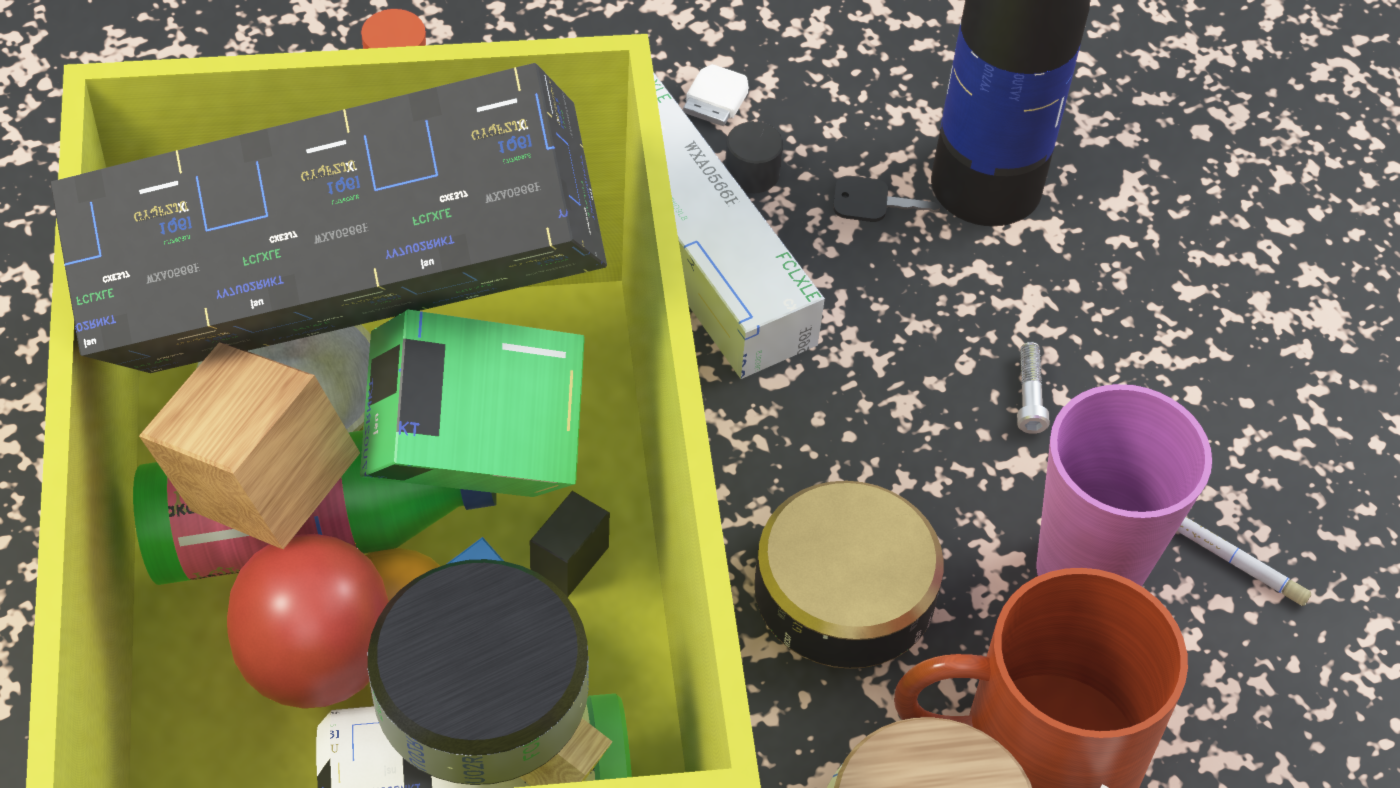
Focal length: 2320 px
Next: the box at (472,405) or the plug at (716,94), which is closer to the camera?

The box is nearer the lens.

0.04 m: is the can at (848,574) wider than that?

yes

Give the depth of the cup at (1122,471) relative to the camera. A rough figure will do.

It's roughly 1.07 m from the lens.

Determine the physical width of the box at (472,405). A rough figure will do.

It's about 0.09 m across.

